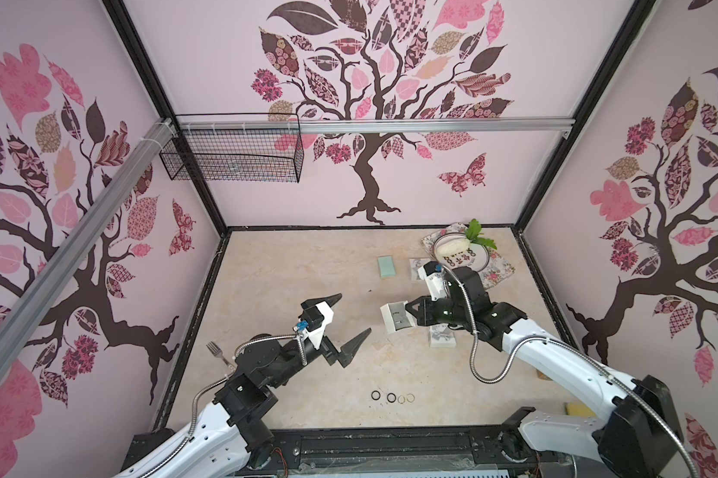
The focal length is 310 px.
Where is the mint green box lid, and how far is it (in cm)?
(386, 268), 107.4 cm
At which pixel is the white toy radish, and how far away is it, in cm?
(472, 231), 116.8 cm
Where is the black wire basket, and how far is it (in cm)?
(247, 147), 96.9 cm
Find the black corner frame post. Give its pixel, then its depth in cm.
(571, 140), 96.7 cm
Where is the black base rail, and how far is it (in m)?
(455, 448), 0.763 m
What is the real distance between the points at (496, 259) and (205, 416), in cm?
99.6
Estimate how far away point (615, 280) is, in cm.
82.4
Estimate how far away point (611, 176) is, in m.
0.838
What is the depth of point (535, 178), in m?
1.130
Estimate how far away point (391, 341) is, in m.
0.934
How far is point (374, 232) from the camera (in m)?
1.232
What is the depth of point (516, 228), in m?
1.266
